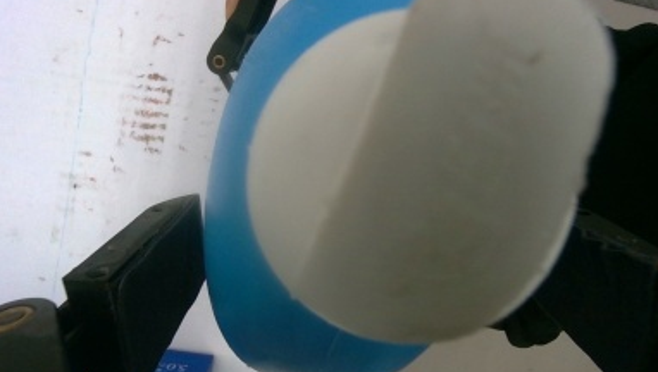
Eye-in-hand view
(1) Work out how far the white cap at <428, 166> is from the camera's viewpoint. Measure in centimetres. Leave out the unit.
Solution: 6.0
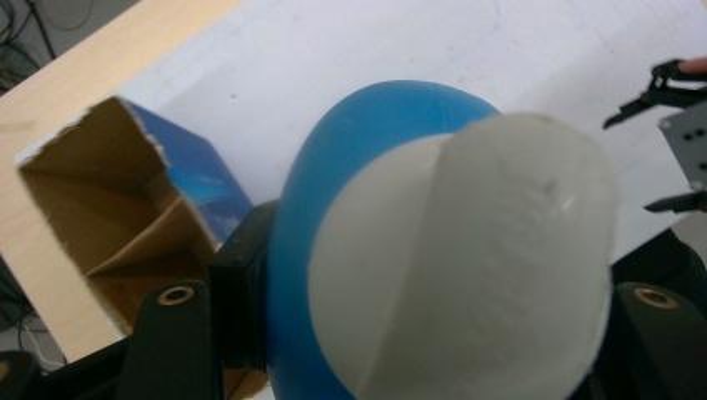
(2) Work out how far the blue bottle at <350, 167> is from the camera's viewpoint. Measure in centimetres. Leave out the unit.
Solution: 7.3
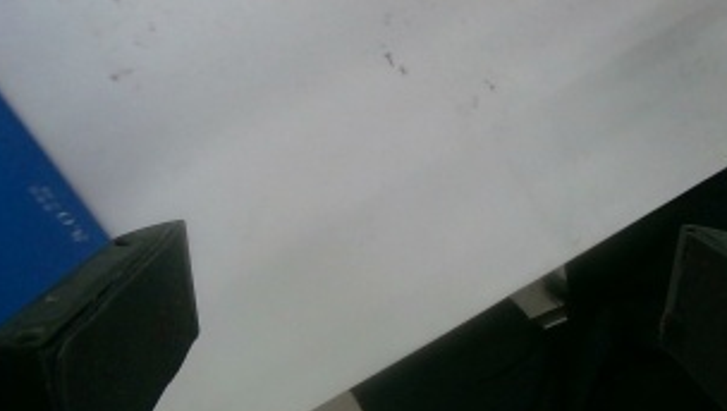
(3) Work out how far pixel <393, 326> is from the camera's viewpoint. Measure in centimetres. Leave out the unit.
Solution: 31.9
